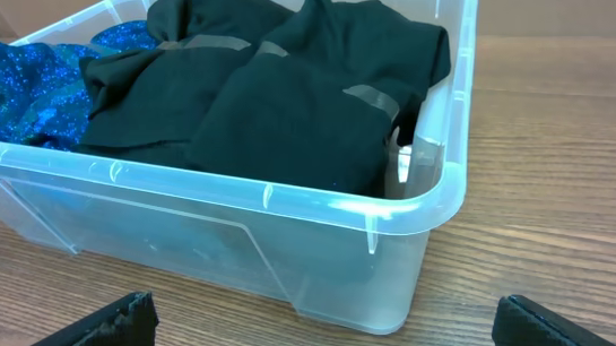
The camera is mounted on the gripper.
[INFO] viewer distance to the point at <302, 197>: 14.5 cm
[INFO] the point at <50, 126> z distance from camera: 24.5 cm
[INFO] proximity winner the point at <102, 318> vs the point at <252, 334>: The point at <102, 318>
